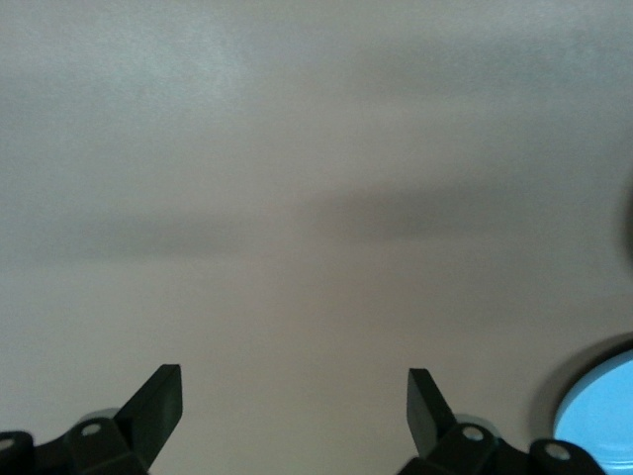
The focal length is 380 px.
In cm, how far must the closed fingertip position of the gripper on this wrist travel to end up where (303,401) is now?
25.0

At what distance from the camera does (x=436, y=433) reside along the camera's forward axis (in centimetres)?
11.3

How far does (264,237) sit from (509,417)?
1.052ft

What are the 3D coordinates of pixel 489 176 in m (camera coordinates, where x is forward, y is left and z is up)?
(0.294, -0.131, 0.050)

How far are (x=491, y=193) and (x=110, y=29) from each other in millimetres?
297

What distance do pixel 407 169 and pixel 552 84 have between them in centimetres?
11.4

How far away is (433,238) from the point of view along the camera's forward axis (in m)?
0.316

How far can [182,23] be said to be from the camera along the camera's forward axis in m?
0.252

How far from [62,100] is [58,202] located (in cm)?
8.1

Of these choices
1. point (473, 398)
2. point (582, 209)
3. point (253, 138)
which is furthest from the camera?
point (473, 398)

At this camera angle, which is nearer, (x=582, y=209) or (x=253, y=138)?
(x=253, y=138)

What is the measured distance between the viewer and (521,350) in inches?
14.34

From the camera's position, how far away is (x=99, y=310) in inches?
13.65

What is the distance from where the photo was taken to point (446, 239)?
0.317m

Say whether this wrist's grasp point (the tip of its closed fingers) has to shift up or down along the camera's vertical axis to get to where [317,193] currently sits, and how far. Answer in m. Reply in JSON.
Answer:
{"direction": "up", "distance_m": 0.100}

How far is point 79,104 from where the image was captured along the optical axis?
0.274m

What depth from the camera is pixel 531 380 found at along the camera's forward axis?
37.9cm

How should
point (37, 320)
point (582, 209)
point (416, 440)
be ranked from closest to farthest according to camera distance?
1. point (416, 440)
2. point (582, 209)
3. point (37, 320)

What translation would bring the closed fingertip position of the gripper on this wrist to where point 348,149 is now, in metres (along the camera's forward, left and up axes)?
(0.122, -0.032, 0.131)

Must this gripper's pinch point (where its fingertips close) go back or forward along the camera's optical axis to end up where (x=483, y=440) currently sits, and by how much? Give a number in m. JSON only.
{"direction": "back", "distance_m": 0.063}

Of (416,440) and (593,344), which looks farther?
(593,344)

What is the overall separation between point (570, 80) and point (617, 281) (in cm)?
18.3

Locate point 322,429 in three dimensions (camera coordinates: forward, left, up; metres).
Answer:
(0.409, -0.003, -0.202)

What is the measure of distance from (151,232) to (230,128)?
11.0cm

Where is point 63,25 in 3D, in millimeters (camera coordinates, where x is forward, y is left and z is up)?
(253, 170, 144)

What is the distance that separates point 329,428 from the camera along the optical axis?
16.09 inches

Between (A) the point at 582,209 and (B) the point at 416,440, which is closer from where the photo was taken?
(B) the point at 416,440
